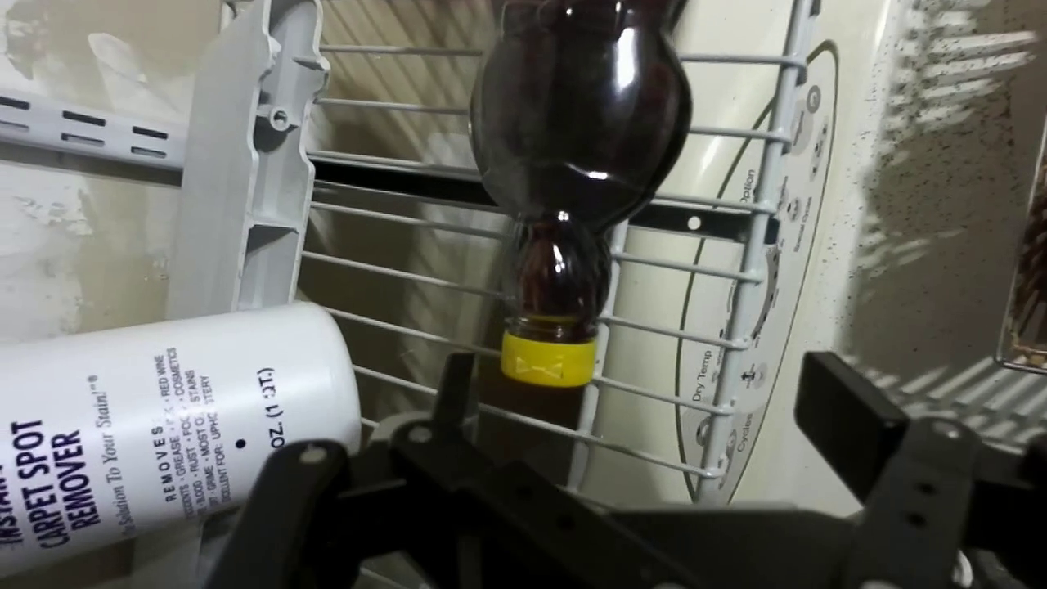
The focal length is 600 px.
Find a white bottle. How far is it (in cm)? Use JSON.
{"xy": [150, 411], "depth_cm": 20.9}
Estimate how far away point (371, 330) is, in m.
0.538
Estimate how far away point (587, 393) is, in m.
0.246
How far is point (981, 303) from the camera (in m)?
0.438
